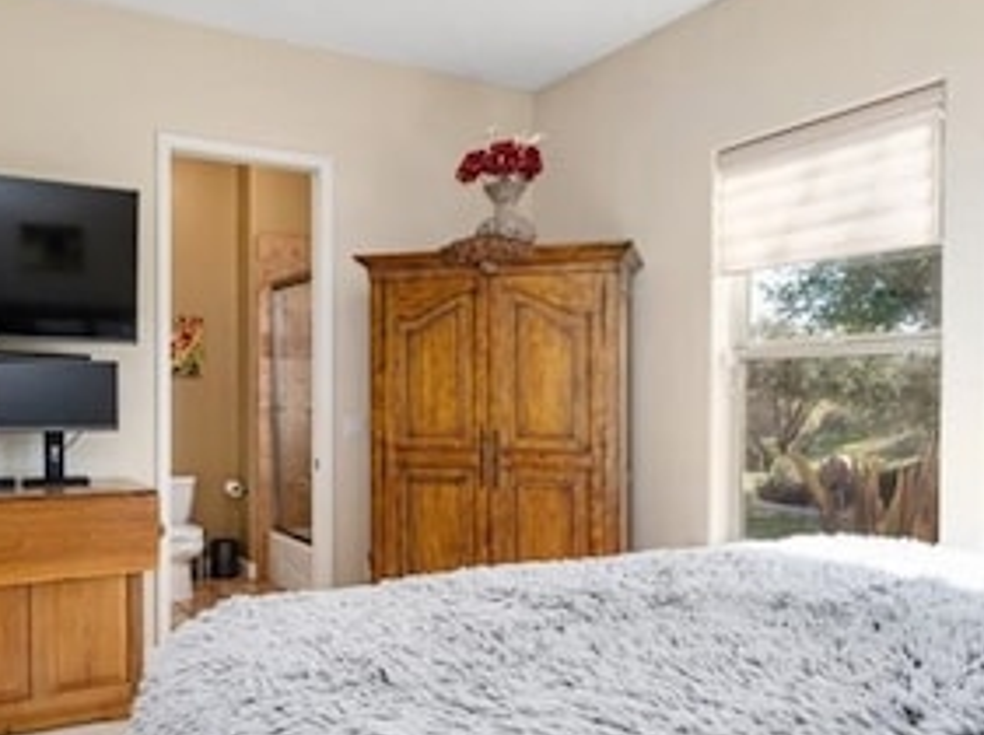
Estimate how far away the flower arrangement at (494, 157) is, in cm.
378.8
